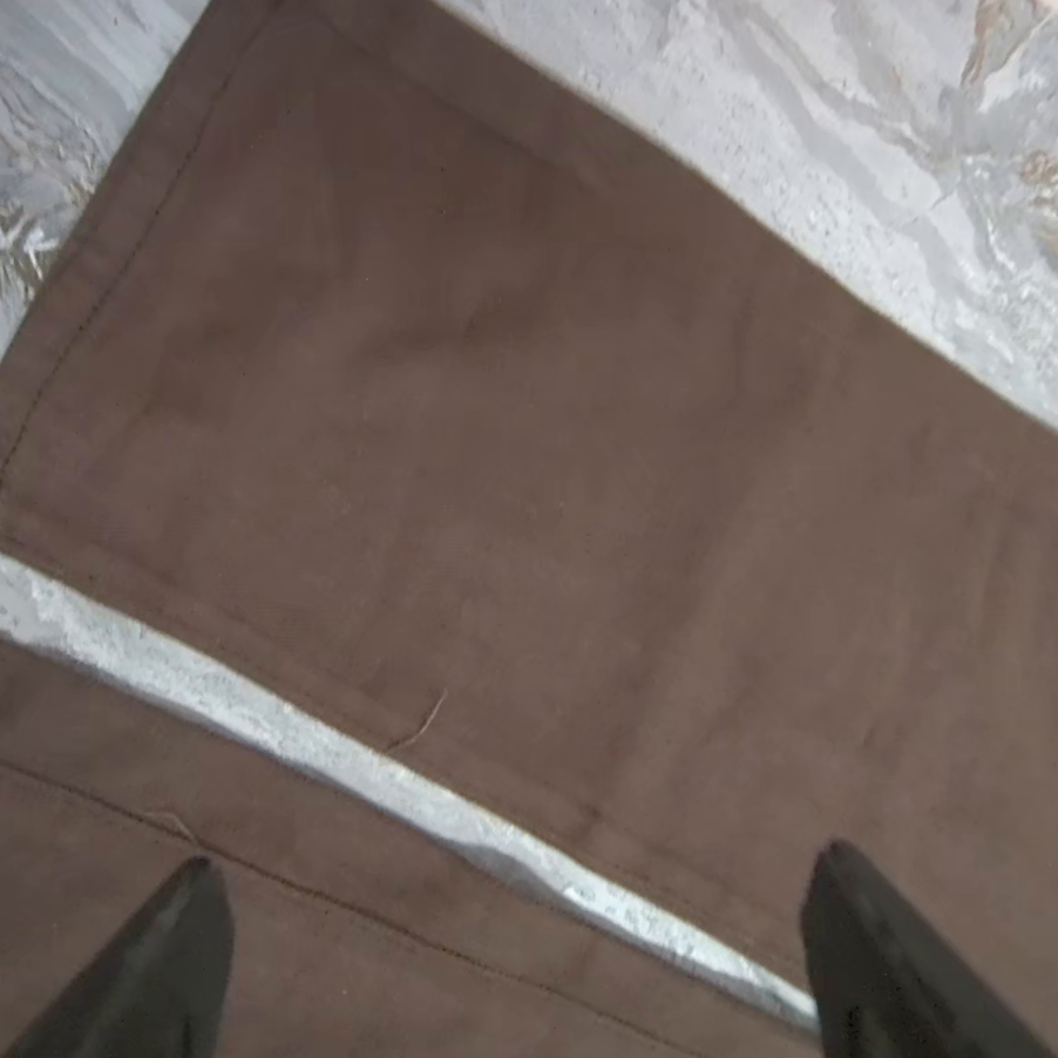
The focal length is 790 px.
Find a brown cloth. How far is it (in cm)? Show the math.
Position in the image: (434, 412)
Endpoints: (723, 934), (1018, 412)
Span in the image = sqrt((1018 - 723)**2 + (934 - 412)**2) = 600 px
Physical span ~ 21.9 cm
Depth = focal length * physical span / span in the image = 790 * 21.9 / 600 = 28.8 cm
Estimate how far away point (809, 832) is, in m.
0.280
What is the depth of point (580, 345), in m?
0.282
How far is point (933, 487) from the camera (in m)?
0.307
